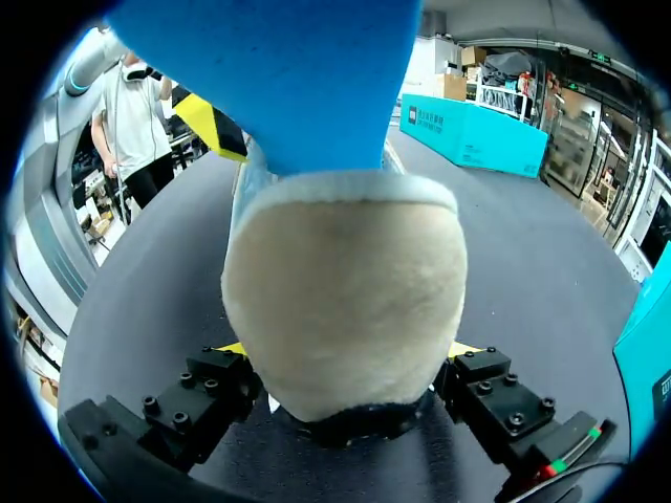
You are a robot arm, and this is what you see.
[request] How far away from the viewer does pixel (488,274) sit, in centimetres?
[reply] Its depth is about 17.4 centimetres.
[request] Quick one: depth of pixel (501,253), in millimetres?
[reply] About 195 millimetres.
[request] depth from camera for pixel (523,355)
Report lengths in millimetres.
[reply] Depth: 113 millimetres.
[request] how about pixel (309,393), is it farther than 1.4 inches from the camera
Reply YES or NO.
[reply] YES
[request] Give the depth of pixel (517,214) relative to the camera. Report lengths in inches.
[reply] About 10.2 inches from the camera.
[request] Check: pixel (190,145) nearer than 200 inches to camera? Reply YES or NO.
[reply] YES
